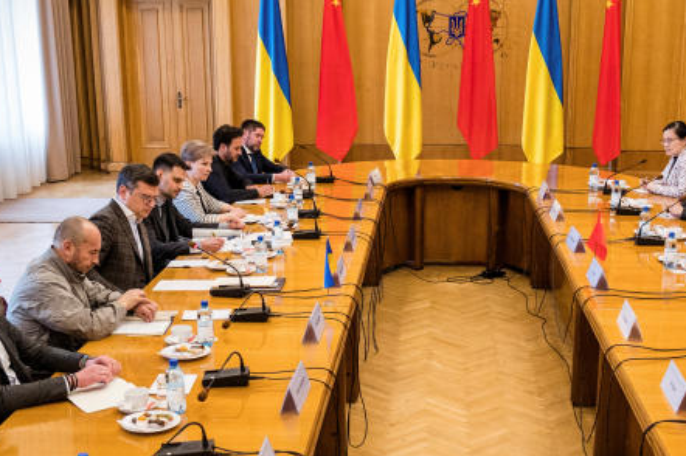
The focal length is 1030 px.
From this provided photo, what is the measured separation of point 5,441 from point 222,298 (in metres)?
1.73

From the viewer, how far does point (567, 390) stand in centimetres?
562

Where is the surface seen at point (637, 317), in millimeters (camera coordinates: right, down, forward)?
(1262, 381, 4337)

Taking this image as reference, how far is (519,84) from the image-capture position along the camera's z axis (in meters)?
11.9

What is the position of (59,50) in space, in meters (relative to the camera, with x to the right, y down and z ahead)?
(-3.20, -1.99, 12.42)

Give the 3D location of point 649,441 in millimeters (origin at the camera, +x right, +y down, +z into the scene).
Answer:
(968, 672, 3155)

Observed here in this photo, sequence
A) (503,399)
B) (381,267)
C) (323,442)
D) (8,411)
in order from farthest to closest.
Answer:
(381,267) → (503,399) → (323,442) → (8,411)

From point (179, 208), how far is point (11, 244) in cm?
337

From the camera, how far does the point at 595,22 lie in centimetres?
1165

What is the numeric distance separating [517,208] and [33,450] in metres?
5.70

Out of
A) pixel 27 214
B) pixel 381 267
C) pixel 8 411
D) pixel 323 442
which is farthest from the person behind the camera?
pixel 27 214

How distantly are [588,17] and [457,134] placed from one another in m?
1.96

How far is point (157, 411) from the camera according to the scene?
3.32 m

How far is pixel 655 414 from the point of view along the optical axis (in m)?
3.28

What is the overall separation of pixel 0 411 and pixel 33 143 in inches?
360

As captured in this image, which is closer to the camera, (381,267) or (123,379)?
(123,379)

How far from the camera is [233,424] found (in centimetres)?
325

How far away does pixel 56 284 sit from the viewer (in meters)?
4.28

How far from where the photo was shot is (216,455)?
300 centimetres

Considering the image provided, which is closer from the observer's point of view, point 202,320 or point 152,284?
point 202,320

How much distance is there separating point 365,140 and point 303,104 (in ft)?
2.70

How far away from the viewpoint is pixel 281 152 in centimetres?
1008

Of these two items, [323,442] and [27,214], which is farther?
[27,214]
